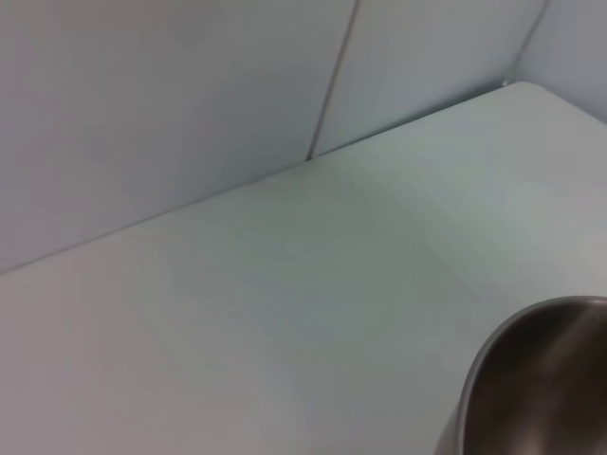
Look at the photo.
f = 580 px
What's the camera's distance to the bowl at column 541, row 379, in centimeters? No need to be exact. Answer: 30
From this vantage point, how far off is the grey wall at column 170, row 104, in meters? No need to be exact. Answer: 0.33
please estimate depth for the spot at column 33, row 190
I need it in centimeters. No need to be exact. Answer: 30
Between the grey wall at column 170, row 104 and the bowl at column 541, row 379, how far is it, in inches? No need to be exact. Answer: 10
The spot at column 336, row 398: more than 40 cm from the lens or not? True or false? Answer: False
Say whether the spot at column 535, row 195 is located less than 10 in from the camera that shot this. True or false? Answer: False
